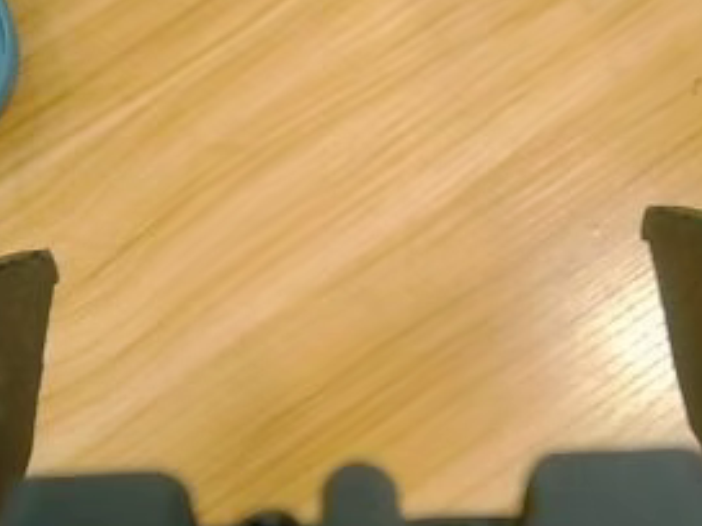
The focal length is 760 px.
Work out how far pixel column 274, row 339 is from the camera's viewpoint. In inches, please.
Depth: 10.0in.

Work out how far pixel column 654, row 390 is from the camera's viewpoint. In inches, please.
9.9in, roughly.

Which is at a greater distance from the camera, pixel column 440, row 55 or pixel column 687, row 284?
Pixel column 440, row 55 lies farther out.

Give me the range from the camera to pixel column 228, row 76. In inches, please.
Its depth is about 10.8in.

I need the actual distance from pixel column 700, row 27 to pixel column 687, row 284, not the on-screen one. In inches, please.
Straight line: 8.2in.

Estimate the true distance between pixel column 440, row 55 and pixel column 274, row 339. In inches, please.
Somewhere around 4.6in.

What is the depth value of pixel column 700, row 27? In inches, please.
The camera is 11.0in from pixel column 700, row 27.

